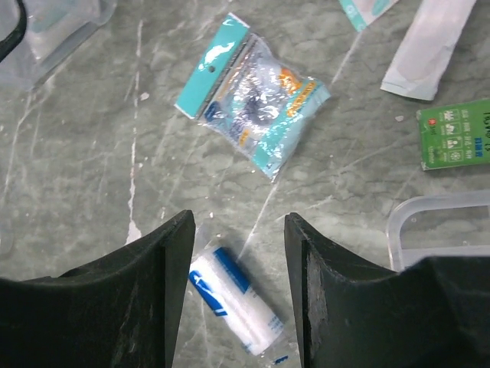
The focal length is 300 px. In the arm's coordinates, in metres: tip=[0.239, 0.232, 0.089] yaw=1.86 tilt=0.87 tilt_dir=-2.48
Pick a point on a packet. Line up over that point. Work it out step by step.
Packet: pixel (240, 92)
Where the gripper would land: (289, 196)
Error right in the image ≈ -0.031 m
Error up in the image ≈ 0.074 m
Image right, in the arm's axes = (cos(yaw), sin(yaw)) = (cos(1.86), sin(1.86)) = (-0.285, 0.958)
Image up, in the arm's axes = (-sin(yaw), cos(yaw)) = (-0.958, -0.285)
Move = error right * image right + error up * image up = -0.031 * (-0.285, 0.958) + 0.074 * (-0.958, -0.285) = (-0.062, -0.051) m
Goal = tip + move = (0.239, 0.232) + (-0.062, -0.051) = (0.177, 0.181) m
Length of the move = sqrt((-0.062)^2 + (-0.051)^2) = 0.080 m
Lined up before the move (within 0.02 m)? 0.080 >= 0.02, so no
